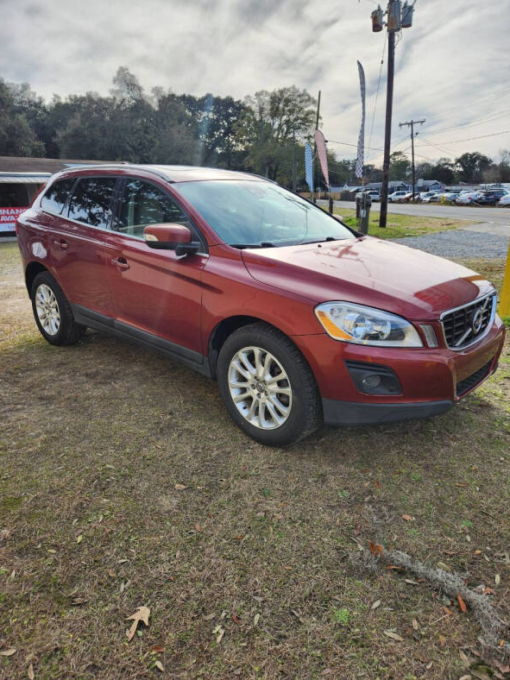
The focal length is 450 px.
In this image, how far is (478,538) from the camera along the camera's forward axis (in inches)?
86.5

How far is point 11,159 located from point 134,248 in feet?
105

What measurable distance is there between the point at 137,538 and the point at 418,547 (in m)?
1.36

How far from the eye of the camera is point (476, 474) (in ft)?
8.77

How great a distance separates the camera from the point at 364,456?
2.88 meters

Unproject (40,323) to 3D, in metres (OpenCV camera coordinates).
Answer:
(-2.31, -0.18, 4.89)

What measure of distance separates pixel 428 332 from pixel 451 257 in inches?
355

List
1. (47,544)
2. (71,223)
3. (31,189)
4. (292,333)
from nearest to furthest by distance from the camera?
1. (47,544)
2. (292,333)
3. (71,223)
4. (31,189)

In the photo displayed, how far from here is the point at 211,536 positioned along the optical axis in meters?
2.23

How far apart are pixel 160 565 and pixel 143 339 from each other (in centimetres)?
195

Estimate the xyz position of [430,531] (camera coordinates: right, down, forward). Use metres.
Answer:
(0.87, 0.95, 2.25)

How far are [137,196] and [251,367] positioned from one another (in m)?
1.80

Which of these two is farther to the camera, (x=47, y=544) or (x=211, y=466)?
(x=211, y=466)

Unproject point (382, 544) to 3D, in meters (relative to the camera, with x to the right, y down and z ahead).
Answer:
(0.62, 0.98, 2.18)

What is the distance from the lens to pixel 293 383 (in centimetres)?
267

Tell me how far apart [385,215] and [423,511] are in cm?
1733

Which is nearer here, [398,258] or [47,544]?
[47,544]

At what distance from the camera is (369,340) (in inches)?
97.3

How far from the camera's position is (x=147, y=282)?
3.46m

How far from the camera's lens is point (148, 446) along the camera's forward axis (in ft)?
9.77

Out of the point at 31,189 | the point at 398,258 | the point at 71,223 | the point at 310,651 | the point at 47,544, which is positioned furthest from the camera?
the point at 31,189

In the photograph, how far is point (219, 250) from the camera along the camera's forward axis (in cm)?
304

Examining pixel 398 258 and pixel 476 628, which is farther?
pixel 398 258
